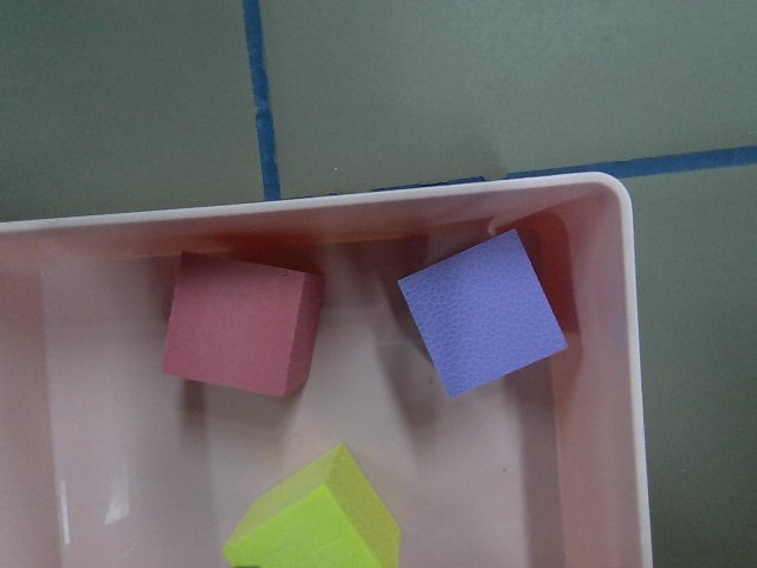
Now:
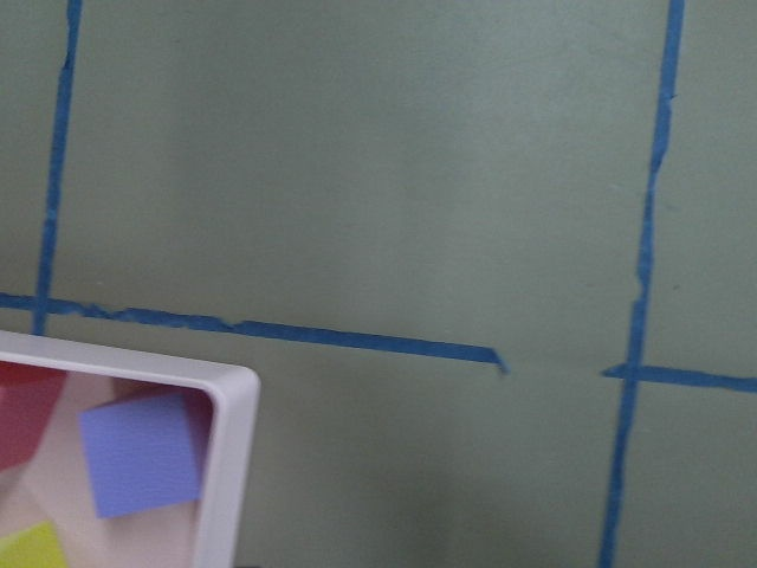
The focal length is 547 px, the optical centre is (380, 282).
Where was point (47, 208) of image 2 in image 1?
[256, 100]
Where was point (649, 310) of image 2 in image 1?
out of view
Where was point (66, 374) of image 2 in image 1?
[323, 278]
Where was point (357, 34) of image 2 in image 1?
out of view
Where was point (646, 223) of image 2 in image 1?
out of view
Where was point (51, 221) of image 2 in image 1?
[264, 114]
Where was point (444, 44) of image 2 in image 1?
out of view
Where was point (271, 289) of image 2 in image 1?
[533, 126]
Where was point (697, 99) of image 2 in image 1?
out of view
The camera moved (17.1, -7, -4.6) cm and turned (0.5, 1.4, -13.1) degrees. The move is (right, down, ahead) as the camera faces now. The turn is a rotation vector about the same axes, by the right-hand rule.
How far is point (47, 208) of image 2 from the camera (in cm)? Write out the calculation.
Same point in image 1: (256, 100)
Lens distortion: small
Corrected for the turn = (256, 100) rotated by (-0.5, -1.4, 13.1) degrees = (287, 79)
Disparity in x = 287 − 47 = 240 px
Pixels from centre = 287 − 380 = -93 px
Depth = (focal length × move right − pixels from centre × move ahead) / disparity = (547 × 17.1 − (-93) × (-4.6)) / 240 = (9353.7 − 427.8) / 240 = 8925.9 / 240 = 37.2 cm
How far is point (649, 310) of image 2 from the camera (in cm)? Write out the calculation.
Same point in image 1: out of view, so can't triangulate
Estimated depth ≈ 35.5 cm
